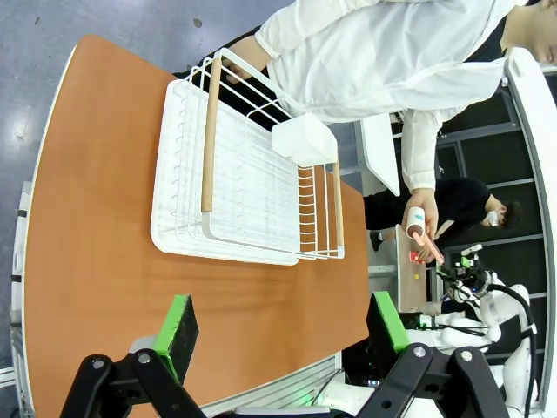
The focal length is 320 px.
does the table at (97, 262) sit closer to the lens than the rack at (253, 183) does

Yep

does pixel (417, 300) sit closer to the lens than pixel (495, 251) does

Yep

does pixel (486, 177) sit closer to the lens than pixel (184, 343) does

Nope

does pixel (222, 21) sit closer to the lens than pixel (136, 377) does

Nope

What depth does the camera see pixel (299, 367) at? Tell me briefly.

It's 73.9cm away.

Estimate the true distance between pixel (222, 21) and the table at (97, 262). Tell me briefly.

My estimate is 221.8cm.

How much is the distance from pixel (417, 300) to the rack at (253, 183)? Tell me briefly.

It comes to 194.5cm.

